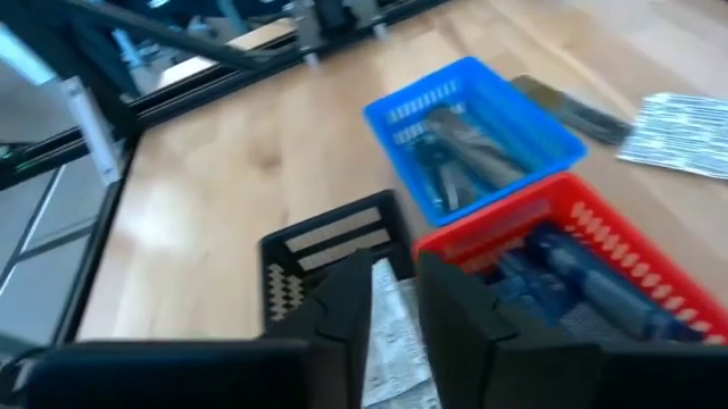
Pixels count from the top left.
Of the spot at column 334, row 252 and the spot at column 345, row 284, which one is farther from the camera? spot at column 334, row 252
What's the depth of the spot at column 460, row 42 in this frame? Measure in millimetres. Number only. 457
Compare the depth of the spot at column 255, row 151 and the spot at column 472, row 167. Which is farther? spot at column 255, row 151
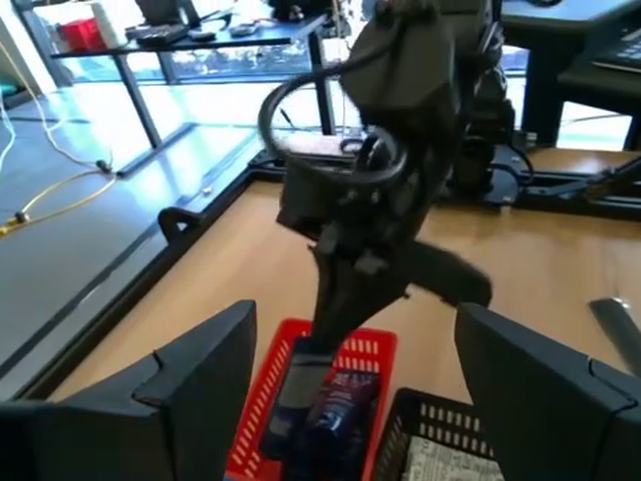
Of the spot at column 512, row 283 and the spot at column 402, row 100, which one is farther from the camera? spot at column 512, row 283
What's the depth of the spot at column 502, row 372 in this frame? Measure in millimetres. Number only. 83
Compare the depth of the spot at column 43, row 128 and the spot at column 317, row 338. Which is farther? spot at column 43, row 128
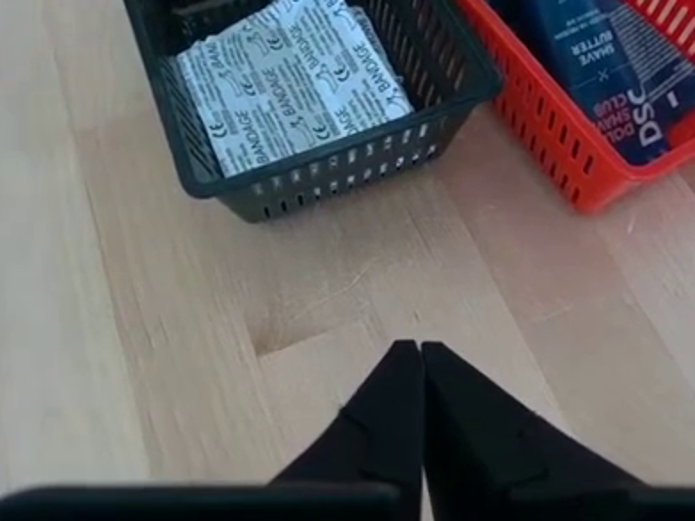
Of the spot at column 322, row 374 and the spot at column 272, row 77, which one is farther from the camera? spot at column 272, row 77
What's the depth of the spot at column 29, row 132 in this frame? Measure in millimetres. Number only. 263
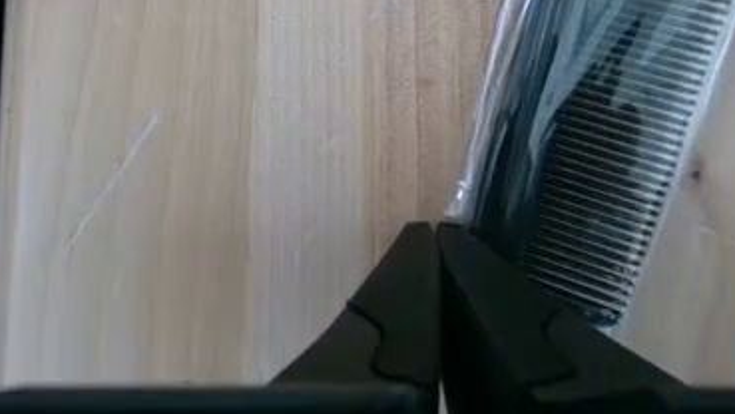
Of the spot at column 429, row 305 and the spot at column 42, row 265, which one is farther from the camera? spot at column 42, row 265
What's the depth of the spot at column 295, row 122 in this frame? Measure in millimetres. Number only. 106
